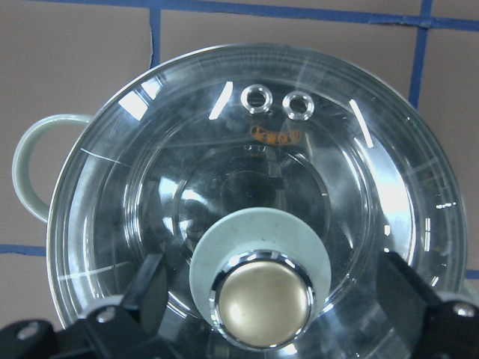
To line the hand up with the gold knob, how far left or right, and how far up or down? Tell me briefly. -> 0.004 meters to the left and 0.007 meters down, roughly.
